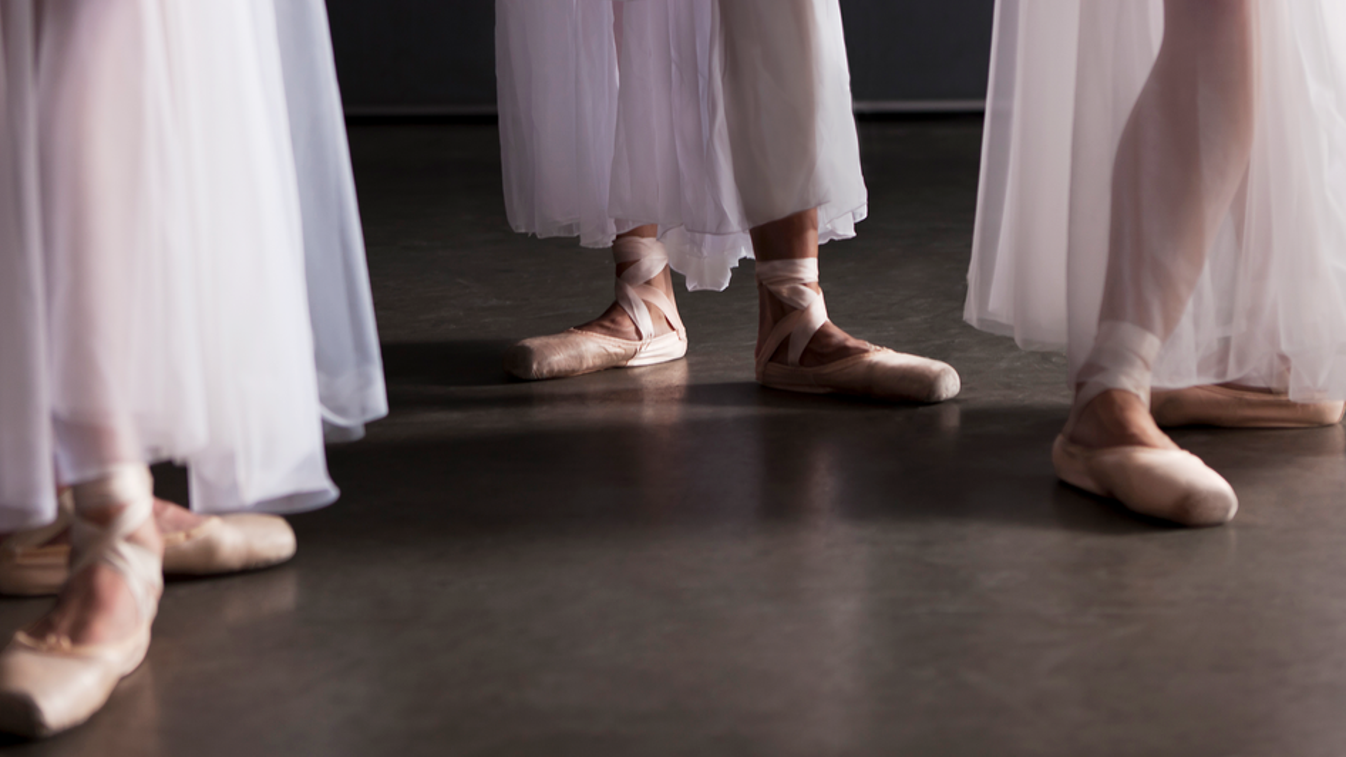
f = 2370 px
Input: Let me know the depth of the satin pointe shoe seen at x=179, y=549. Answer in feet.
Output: 5.8
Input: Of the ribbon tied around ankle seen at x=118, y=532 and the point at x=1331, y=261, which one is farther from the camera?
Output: point at x=1331, y=261
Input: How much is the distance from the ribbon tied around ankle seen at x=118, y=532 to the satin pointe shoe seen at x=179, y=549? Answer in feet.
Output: 0.5
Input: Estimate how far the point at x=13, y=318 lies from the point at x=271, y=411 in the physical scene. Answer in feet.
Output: 0.6
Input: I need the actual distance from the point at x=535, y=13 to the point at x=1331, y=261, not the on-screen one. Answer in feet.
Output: 2.8
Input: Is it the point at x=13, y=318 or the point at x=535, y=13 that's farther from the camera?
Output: point at x=535, y=13
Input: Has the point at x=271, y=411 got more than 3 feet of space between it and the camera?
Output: yes
